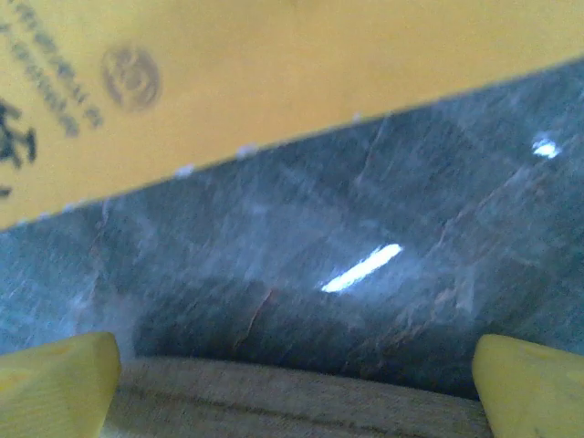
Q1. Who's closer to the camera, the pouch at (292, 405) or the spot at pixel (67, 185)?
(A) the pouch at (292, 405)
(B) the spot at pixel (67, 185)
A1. (B) the spot at pixel (67, 185)

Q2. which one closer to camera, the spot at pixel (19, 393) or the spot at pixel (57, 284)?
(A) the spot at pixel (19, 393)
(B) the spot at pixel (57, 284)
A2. (A) the spot at pixel (19, 393)

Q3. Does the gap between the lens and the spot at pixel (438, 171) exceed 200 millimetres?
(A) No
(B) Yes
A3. (A) No

